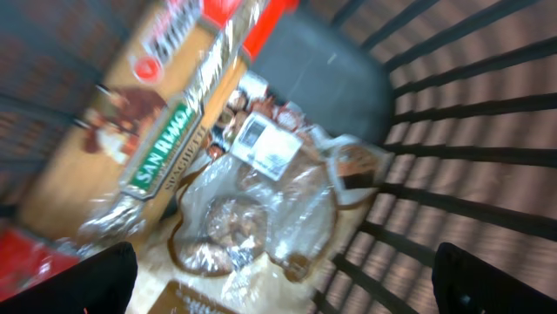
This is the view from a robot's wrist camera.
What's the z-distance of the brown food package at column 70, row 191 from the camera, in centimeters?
18.9
